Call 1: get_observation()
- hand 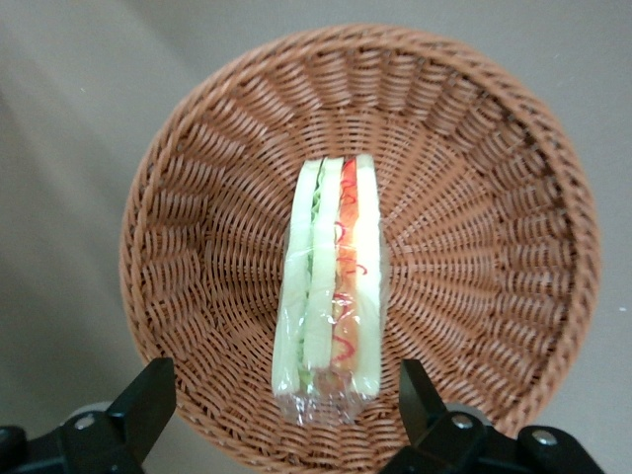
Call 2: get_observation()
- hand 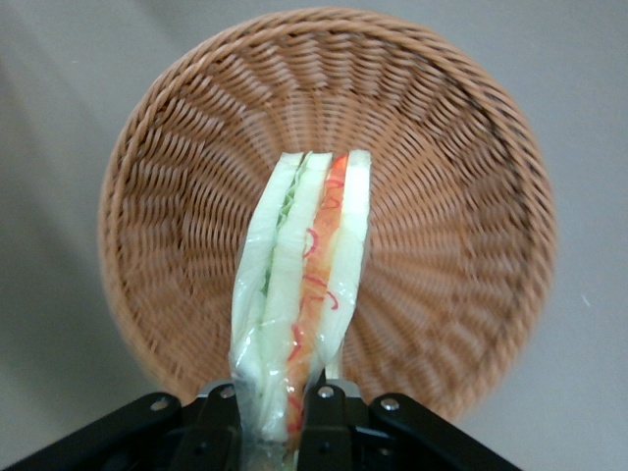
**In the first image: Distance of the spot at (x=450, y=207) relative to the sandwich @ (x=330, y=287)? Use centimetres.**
12.1 cm.

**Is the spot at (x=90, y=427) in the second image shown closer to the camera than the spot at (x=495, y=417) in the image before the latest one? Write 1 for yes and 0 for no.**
1

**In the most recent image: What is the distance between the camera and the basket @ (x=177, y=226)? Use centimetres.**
29.0 cm.

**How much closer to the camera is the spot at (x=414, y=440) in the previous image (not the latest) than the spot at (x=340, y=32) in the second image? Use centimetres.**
10.4 cm.

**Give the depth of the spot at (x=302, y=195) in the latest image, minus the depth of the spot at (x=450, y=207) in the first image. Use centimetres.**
-9.6 cm.

